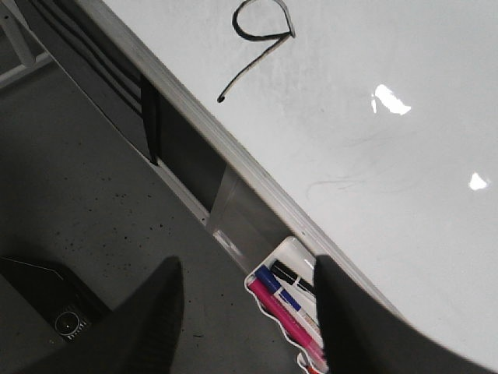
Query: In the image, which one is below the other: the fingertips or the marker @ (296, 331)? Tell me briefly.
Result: In the image, the marker @ (296, 331) is below the fingertips.
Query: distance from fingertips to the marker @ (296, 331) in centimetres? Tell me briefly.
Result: The fingertips are 34.4 cm from the marker @ (296, 331).
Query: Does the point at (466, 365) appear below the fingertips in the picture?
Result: Yes.
